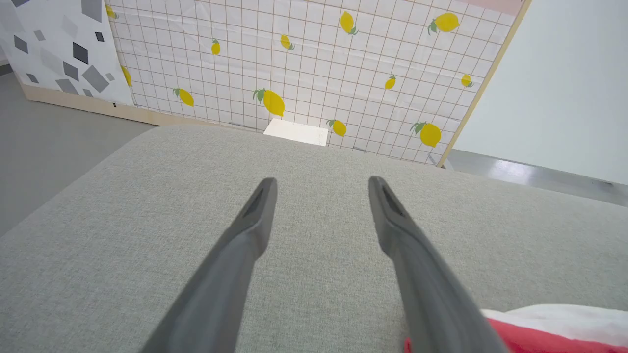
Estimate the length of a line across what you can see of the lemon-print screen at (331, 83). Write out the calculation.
Real span: about 123.4 cm
Edge pixels: (133, 83), (487, 83)
Span in pixels = 487 - 133 = 354 px
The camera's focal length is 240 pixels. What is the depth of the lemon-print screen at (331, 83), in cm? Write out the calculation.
Distance from the camera = focal length * real span / span in pixels = 240 * 123.4 / 354 = 83.7 cm
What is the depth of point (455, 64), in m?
0.724
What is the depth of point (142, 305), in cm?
17.8
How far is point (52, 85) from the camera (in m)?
0.932
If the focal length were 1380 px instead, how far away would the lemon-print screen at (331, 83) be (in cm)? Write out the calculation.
Distance from the camera = focal length * real span / span in pixels = 1380 * 123.4 / 354 = 481.1 cm
